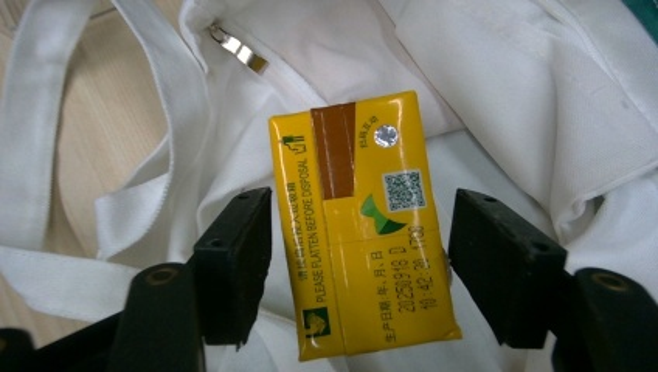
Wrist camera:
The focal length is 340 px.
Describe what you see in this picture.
A yellow carton with printed text, a brown strip and a QR code lies on a white cloth bag with a strap and a metal zipper pull. Black gripper fingers reach in from both sides near the bottom. A light wood-like surface shows at the left.
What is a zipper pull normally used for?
It is gripped to slide a zipper open or closed.
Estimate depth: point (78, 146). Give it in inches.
7.5 inches.
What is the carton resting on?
The carton is resting on white fabric that looks like a cloth bag.
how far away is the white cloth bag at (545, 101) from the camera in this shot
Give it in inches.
6.6 inches from the camera.
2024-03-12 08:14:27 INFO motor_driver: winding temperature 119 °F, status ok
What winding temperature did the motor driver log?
119 °F
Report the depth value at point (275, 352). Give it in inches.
Maybe 5.9 inches.
